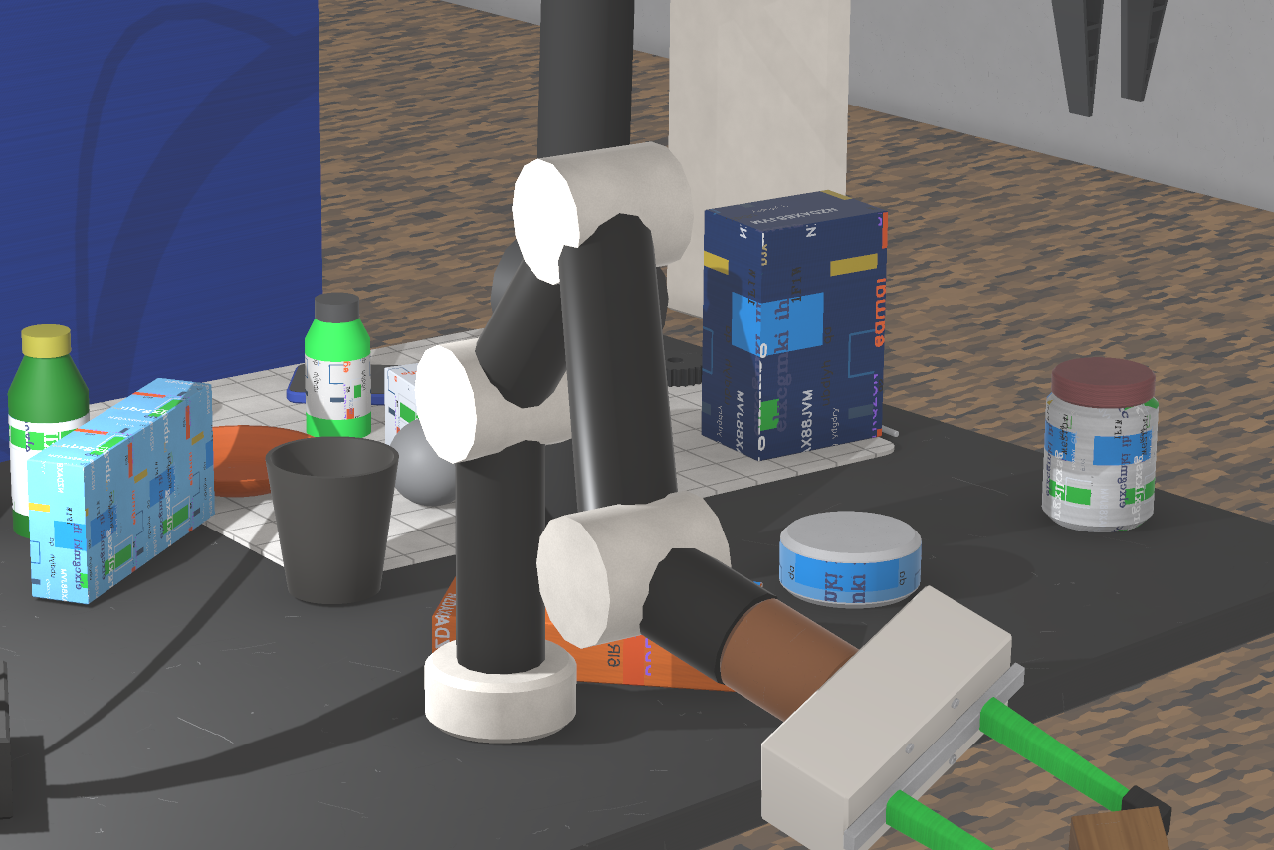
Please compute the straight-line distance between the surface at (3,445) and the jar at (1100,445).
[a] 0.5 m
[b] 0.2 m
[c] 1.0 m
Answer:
c
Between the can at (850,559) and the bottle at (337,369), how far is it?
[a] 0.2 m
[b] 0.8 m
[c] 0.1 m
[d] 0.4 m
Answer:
d
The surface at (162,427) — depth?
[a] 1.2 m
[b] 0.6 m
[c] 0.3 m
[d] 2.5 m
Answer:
d
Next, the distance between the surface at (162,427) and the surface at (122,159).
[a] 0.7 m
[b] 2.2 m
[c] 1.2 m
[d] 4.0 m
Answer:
a
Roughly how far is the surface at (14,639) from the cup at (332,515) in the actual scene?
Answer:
0.2 m
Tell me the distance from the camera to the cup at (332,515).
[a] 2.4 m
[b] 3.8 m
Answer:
a
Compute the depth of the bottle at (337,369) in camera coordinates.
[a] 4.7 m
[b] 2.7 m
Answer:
b
